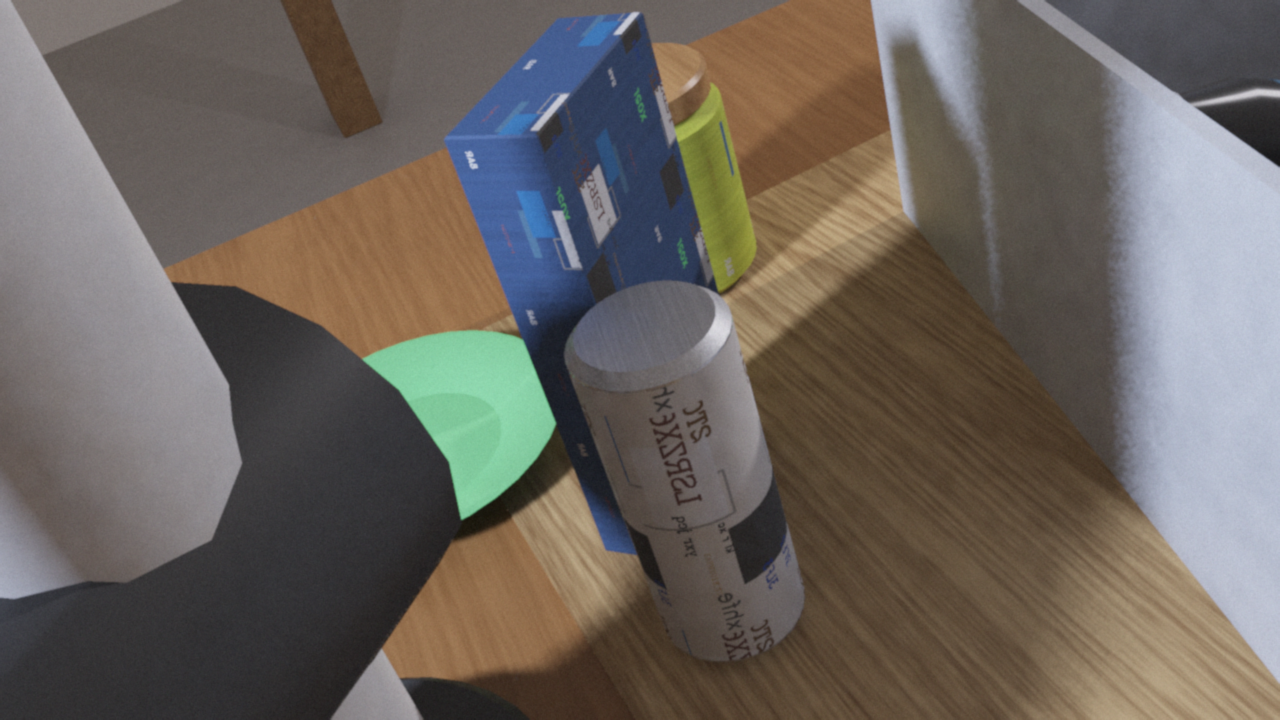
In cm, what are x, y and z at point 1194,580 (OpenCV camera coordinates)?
(18.6, 7.4, 42.3)

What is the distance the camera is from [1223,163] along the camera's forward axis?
0.317 meters

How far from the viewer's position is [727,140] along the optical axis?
595mm

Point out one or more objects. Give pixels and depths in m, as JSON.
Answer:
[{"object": "can", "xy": [689, 466], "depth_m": 0.385}]

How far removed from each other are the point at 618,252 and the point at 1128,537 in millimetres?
205

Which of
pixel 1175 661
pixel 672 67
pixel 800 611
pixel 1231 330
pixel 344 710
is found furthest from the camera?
pixel 672 67

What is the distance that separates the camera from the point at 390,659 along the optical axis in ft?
1.614

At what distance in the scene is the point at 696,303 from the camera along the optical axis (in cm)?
38.7

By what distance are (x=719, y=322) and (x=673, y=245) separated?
92mm

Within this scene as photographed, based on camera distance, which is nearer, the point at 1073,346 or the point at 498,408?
the point at 1073,346

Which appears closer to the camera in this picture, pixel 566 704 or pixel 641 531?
pixel 641 531

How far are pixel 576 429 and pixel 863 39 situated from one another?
451 millimetres

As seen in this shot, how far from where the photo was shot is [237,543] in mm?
275

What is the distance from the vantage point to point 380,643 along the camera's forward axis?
31.6 centimetres

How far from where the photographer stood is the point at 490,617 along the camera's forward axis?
1.627 feet

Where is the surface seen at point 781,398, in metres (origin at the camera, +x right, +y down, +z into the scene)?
(0.062, 0.017, 0.551)

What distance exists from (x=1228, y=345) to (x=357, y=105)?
2963 mm

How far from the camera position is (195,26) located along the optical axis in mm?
4191
